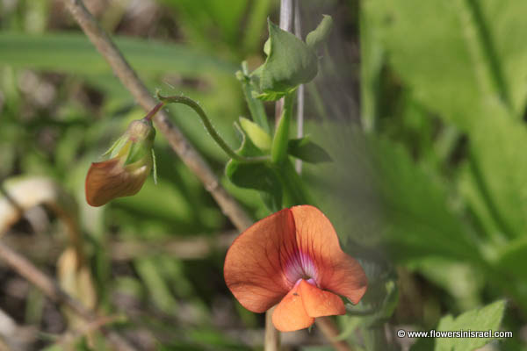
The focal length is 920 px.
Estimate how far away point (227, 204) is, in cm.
14.5
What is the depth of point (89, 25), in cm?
13.8
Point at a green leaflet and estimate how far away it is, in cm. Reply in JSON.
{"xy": [285, 64], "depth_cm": 10.8}
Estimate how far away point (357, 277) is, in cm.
11.0
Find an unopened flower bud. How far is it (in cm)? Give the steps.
Location: (122, 165)
Opposite edges: (92, 205), (152, 125)
Size in pixels = sqrt((152 - 92)**2 + (205 - 125)**2) = 100 px
True size ~ 1.2 cm
Depth = focal length * true size / size in pixels = 920 * 1.2 / 100 = 11.0 cm
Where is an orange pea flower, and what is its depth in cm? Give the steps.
Location: (293, 268)
Opposite edges: (227, 253), (365, 284)
Size in pixels = sqrt((365 - 227)**2 + (284 - 253)**2) = 141 px
True size ~ 1.7 cm
Depth = focal length * true size / size in pixels = 920 * 1.7 / 141 = 11.1 cm
